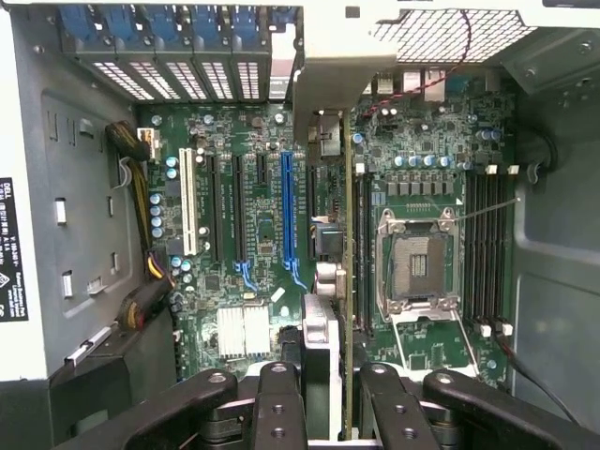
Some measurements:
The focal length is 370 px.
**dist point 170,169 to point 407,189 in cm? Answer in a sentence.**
My estimate is 20.0 centimeters.

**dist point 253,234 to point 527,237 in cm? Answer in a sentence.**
My estimate is 24.2 centimeters.

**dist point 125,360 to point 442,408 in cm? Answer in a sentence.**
My estimate is 17.4 centimeters.

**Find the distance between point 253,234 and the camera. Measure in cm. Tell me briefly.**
Roughly 31.5 centimeters.

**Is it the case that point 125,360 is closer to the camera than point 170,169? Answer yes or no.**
Yes

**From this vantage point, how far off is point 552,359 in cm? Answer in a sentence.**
It's 29.8 centimeters away.

